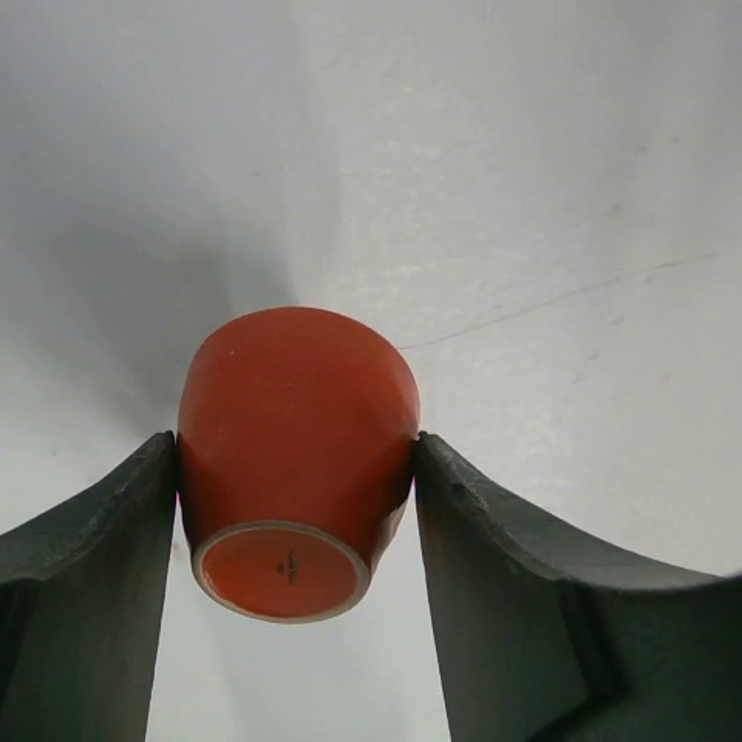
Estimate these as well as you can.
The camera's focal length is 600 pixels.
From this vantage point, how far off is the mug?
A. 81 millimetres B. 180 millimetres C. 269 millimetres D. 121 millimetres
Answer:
D
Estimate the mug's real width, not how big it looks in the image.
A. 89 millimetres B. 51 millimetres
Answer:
B
